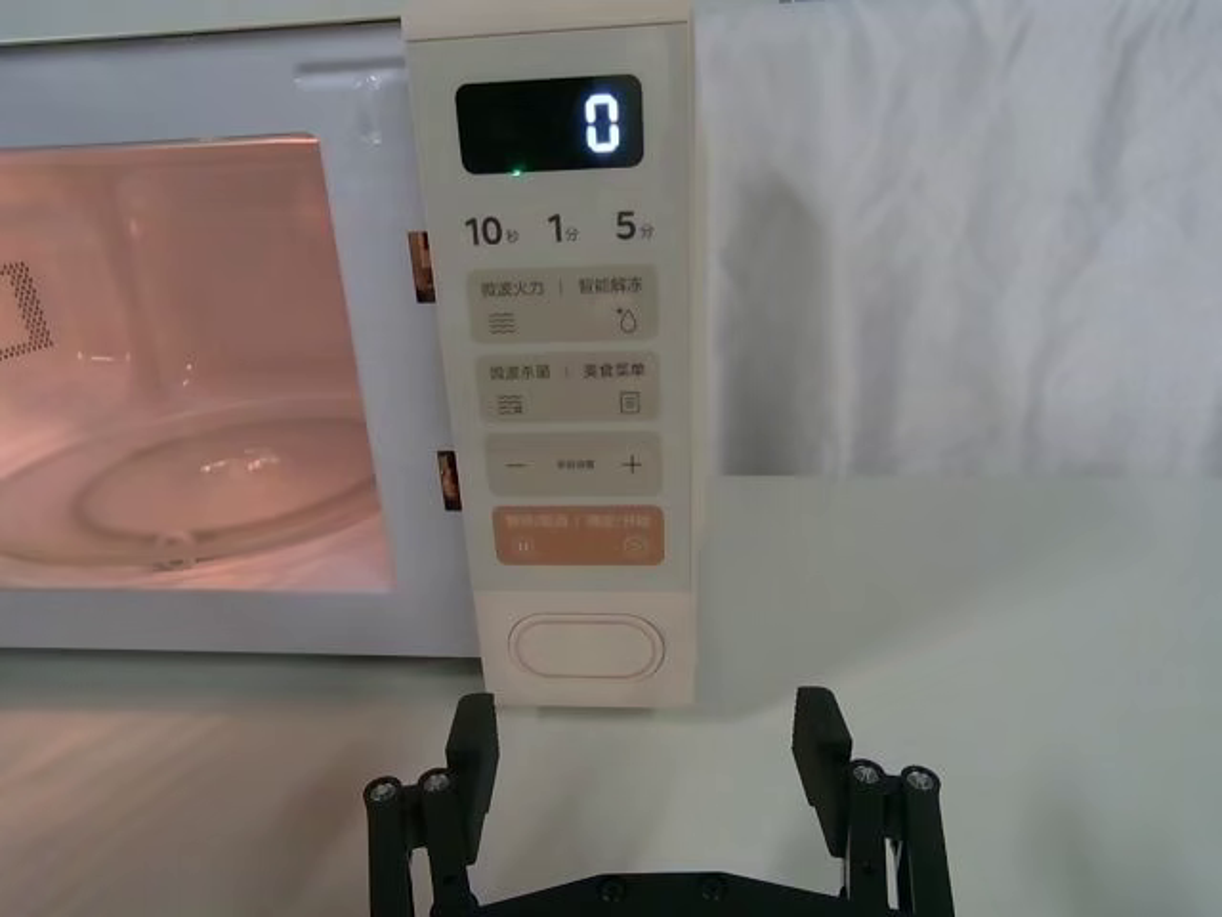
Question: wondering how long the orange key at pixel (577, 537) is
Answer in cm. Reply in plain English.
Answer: A ruler laid along the orange key at pixel (577, 537) would read about 6 centimeters.

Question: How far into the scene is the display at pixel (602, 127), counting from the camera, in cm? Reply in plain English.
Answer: From the lens, the display at pixel (602, 127) is about 21 centimeters away.

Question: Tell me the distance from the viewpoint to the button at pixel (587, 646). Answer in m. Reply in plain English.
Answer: The z-distance from the camera to the button at pixel (587, 646) is 0.28 meters.

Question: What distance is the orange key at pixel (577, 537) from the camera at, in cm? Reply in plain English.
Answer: In this image, the depth of the orange key at pixel (577, 537) is roughly 26 centimeters.

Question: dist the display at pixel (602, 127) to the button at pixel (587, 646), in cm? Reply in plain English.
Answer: The display at pixel (602, 127) and the button at pixel (587, 646) sit about 18 centimeters from each other.

